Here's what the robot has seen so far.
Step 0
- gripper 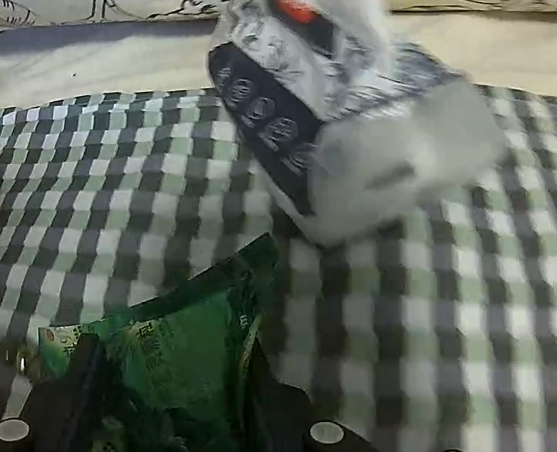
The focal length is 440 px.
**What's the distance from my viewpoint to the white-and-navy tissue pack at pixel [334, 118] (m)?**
About 0.127 meters.

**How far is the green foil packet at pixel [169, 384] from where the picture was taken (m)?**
About 0.099 meters.

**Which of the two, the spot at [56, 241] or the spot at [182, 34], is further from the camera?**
The spot at [182, 34].

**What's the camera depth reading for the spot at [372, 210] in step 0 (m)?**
About 0.138 meters.

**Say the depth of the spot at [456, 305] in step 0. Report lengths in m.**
About 0.131 meters.

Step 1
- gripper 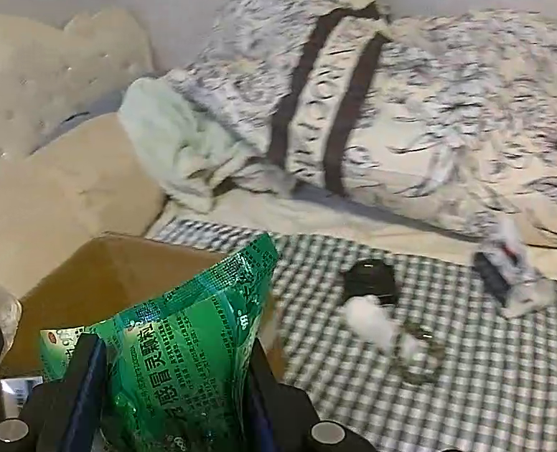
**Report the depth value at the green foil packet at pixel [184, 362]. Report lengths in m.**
About 0.099 meters.

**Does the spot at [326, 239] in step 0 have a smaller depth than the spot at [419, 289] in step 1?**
Yes.

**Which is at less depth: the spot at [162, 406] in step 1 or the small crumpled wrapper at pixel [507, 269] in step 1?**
The spot at [162, 406] in step 1.

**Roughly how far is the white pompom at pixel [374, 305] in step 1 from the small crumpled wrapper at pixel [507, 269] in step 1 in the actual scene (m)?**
About 0.187 meters.

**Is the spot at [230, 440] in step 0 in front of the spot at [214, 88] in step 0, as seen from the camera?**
Yes.

